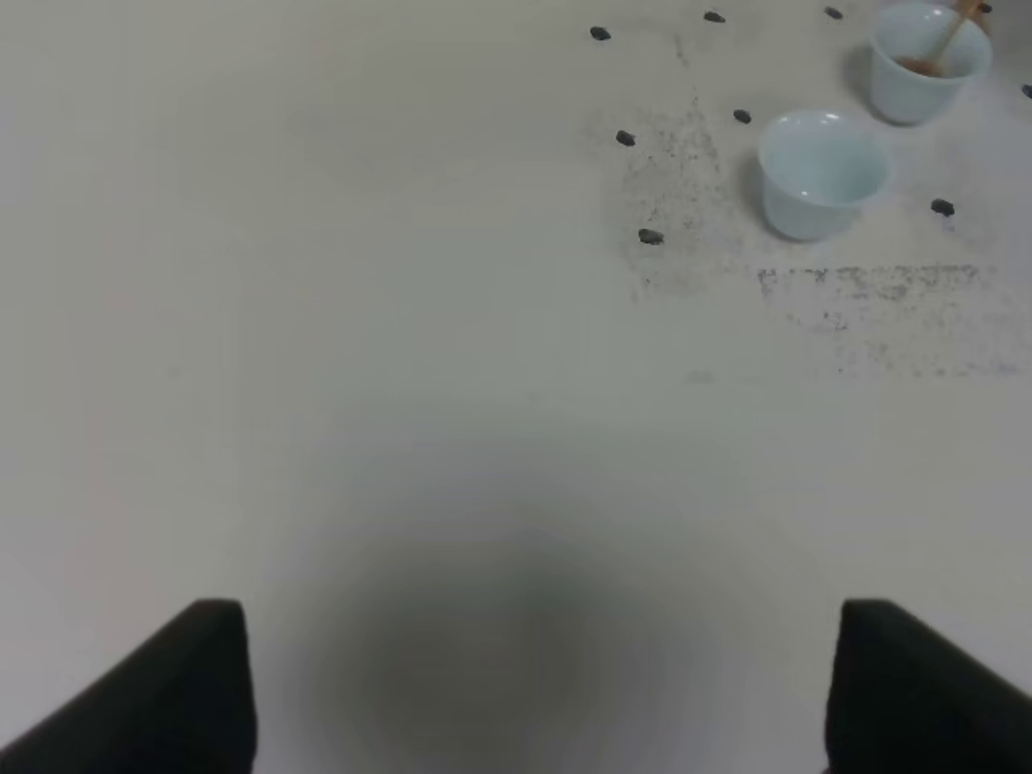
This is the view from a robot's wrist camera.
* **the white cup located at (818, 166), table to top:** 3.8 cm
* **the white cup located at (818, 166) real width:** 5.3 cm
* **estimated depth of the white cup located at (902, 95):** 45.8 cm
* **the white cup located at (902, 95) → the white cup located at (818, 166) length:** 7.1 cm
